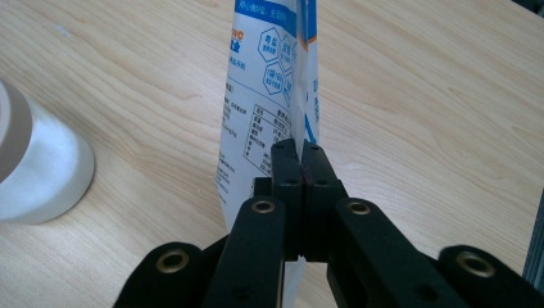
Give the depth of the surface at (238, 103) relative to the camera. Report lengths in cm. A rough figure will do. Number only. 14
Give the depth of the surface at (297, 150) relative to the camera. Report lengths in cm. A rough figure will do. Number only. 11
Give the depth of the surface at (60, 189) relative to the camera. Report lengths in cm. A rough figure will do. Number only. 19
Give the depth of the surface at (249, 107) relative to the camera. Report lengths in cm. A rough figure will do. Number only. 14
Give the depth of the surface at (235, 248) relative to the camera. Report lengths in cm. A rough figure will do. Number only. 6
